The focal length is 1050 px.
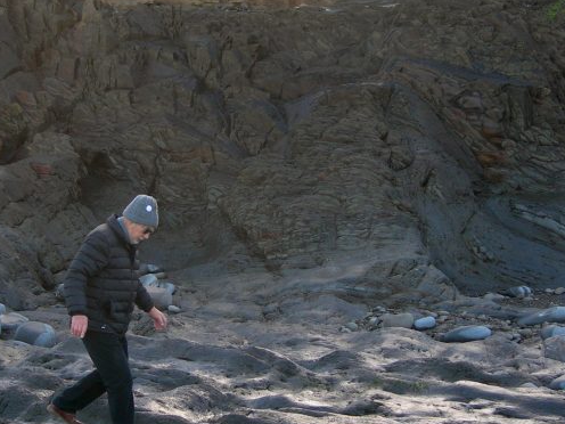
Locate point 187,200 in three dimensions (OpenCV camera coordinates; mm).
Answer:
(-1342, -169, 14734)

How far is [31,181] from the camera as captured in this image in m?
14.2

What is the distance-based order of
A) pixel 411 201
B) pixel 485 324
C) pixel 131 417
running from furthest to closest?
pixel 411 201, pixel 485 324, pixel 131 417

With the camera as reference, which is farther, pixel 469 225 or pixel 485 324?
pixel 469 225

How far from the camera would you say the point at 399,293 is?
11.9 metres

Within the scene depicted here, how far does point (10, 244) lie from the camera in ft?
42.7

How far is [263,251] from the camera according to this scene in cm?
1334

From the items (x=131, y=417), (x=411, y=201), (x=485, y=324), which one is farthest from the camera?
(x=411, y=201)

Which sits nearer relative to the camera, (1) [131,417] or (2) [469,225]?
(1) [131,417]

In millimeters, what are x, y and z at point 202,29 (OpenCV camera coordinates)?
(-1250, -2847, 16201)

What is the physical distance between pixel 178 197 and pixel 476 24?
17.0 ft

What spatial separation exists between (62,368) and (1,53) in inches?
335

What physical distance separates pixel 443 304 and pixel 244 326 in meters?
2.28

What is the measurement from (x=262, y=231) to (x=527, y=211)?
361cm

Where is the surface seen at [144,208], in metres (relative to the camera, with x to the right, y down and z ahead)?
(-0.87, -0.03, 6.56)

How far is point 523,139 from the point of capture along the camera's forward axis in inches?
584

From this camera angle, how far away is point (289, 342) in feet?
33.0

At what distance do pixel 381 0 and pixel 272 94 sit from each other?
9.08 ft

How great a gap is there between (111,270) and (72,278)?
0.26m

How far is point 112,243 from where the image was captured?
6.54 metres

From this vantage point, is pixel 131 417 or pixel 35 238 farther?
pixel 35 238

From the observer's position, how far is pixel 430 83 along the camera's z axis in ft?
49.0

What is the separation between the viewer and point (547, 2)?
104ft
